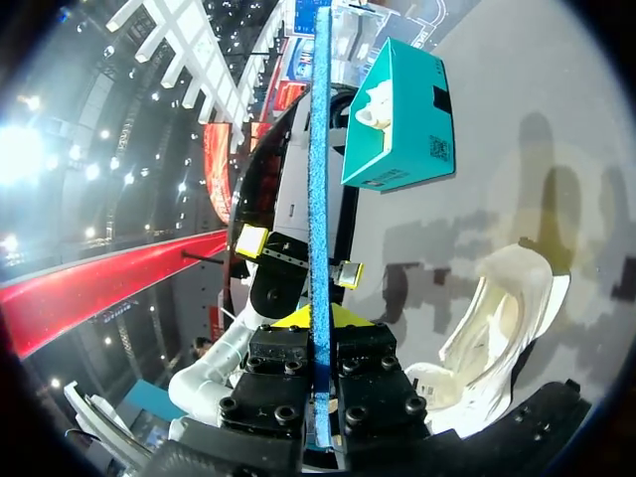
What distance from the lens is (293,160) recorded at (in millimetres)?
2519

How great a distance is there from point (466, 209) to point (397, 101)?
218 millimetres

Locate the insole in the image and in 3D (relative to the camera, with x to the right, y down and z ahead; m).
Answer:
[320,178], at (-0.001, -0.019, 0.077)

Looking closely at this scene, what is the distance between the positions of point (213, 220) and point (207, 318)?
3162 millimetres

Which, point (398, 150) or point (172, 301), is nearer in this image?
point (398, 150)

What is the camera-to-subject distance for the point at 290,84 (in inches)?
229.60

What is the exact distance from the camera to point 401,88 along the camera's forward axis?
301mm

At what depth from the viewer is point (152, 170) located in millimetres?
4183

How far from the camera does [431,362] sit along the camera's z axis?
0.297 m

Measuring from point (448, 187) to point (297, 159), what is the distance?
2380 millimetres

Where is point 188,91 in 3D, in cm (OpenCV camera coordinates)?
(-400.2, -408.6, 434.3)

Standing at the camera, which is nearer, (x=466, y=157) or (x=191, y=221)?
(x=466, y=157)

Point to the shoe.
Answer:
[497, 329]

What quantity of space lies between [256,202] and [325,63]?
267.6cm

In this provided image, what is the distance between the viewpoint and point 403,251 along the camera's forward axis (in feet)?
1.620

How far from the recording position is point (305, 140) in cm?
251.9

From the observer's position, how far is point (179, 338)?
5077 mm

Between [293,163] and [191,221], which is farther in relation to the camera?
[191,221]

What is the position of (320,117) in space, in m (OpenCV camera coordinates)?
(-0.001, -0.044, 0.075)
